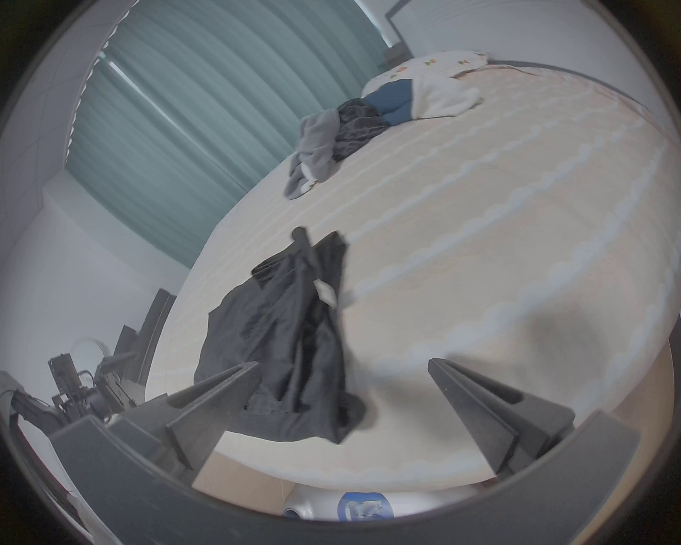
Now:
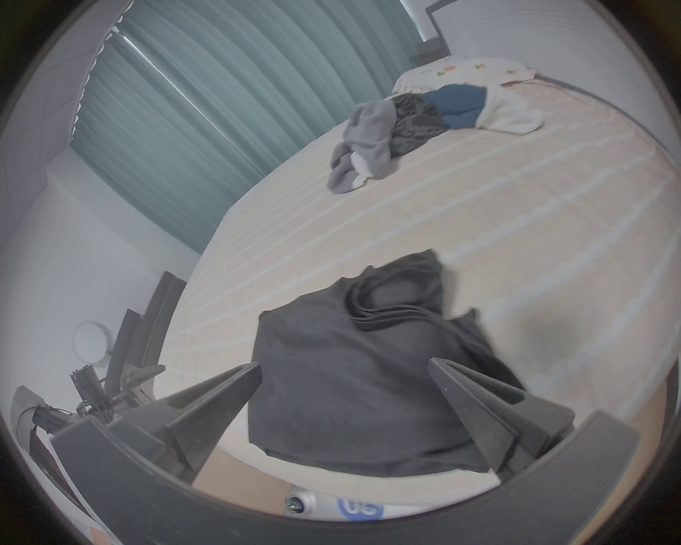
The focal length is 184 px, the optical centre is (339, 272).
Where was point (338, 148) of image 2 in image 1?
[293, 159]
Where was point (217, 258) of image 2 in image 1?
[201, 270]
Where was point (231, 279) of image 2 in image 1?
[207, 285]
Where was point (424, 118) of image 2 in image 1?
[366, 120]
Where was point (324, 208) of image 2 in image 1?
[279, 213]
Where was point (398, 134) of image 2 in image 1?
[341, 139]
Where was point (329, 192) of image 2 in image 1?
[285, 199]
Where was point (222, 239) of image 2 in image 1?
[207, 253]
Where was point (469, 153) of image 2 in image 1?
[399, 143]
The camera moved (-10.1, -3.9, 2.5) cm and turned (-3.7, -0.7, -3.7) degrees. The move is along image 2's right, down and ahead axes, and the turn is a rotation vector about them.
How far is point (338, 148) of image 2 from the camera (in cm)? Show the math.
Same point in image 1: (293, 159)
Lens distortion: too large to triangulate
Depth by eye ≈ 42.2 cm
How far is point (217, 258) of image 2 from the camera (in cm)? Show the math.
Same point in image 1: (201, 270)
Lens distortion: too large to triangulate
Depth by eye ≈ 74.2 cm
